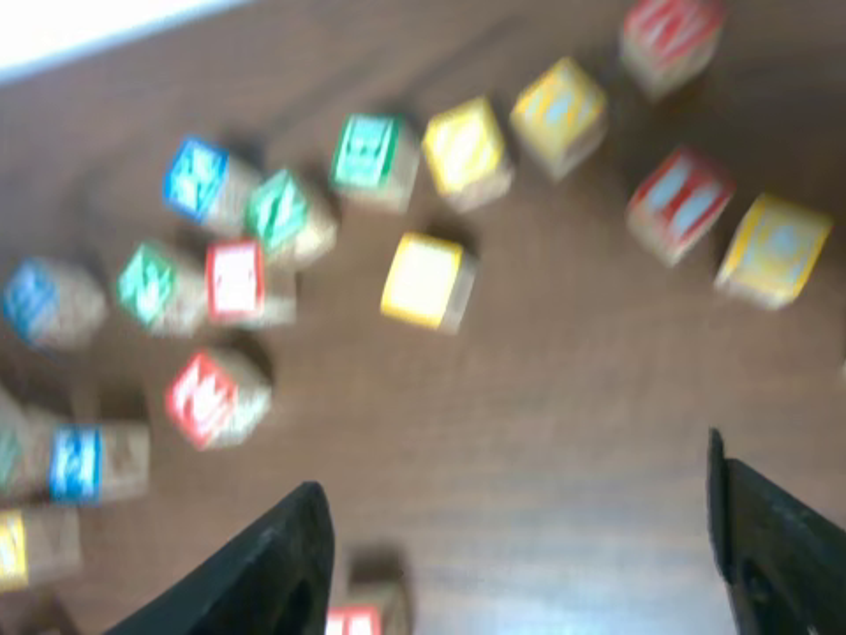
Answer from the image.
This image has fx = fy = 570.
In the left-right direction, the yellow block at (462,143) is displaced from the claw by 20mm left.
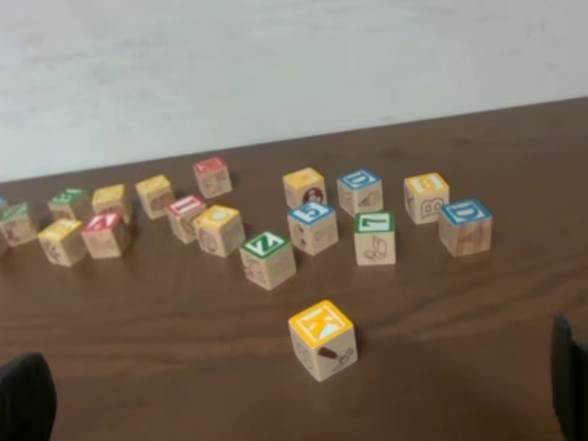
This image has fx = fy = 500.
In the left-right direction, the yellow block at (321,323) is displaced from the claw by 15mm right.
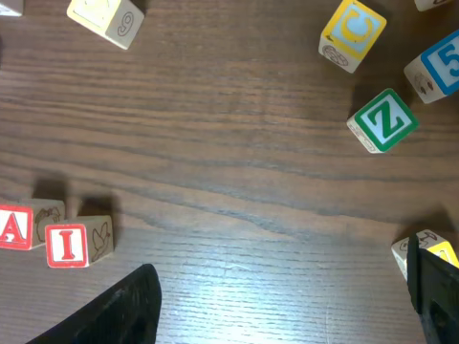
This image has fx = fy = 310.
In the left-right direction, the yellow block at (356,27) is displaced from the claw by 48mm right.
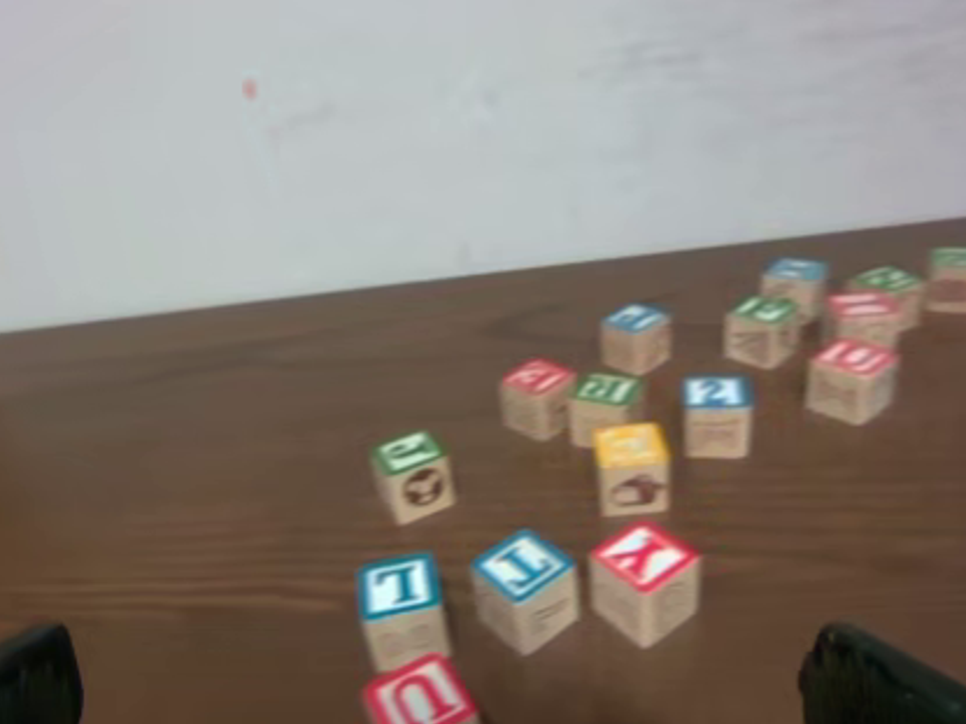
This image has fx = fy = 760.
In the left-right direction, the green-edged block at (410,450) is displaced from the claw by 11mm left.
